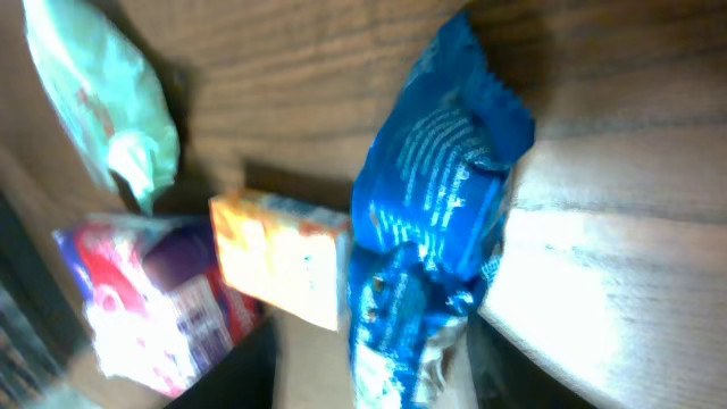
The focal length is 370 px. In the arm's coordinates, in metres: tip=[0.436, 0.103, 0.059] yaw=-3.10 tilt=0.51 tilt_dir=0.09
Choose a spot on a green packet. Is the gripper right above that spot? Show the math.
Green packet: at (99, 80)
Going straight down, the gripper lands at: (444, 225)
Gap right in the image: about -0.170 m
Gap up in the image: about 0.048 m
Image right, in the arm's axes = (cos(yaw), sin(yaw)) = (cos(-3.10), sin(-3.10)) = (-0.999, -0.042)
Image up, in the arm's axes = (-sin(yaw), cos(yaw)) = (0.042, -0.999)
Move = gap right * image right + gap up * image up = -0.170 * (-0.999, -0.042) + 0.048 * (0.042, -0.999) = (0.172, -0.041) m
Goal = tip + move = (0.436, 0.103) + (0.172, -0.041) = (0.608, 0.062) m
Length of the move = sqrt(0.172^2 + (-0.041)^2) = 0.177 m
Lined up (within 0.02 m)? 0.177 >= 0.02, so no
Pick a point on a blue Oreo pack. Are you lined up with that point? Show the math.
Blue Oreo pack: at (456, 136)
Going straight down, the gripper lands at: (444, 225)
Gap right in the image: about 0.011 m
Gap up in the image: about 0.049 m
Image right, in the arm's axes = (cos(yaw), sin(yaw)) = (cos(-3.10), sin(-3.10)) = (-0.999, -0.042)
Image up, in the arm's axes = (-sin(yaw), cos(yaw)) = (0.042, -0.999)
Move = gap right * image right + gap up * image up = 0.011 * (-0.999, -0.042) + 0.049 * (0.042, -0.999) = (-0.009, -0.049) m
Goal = tip + move = (0.436, 0.103) + (-0.009, -0.049) = (0.427, 0.054) m
Length of the move = sqrt((-0.009)^2 + (-0.049)^2) = 0.050 m
Lined up (within 0.02 m)? 0.050 >= 0.02, so no
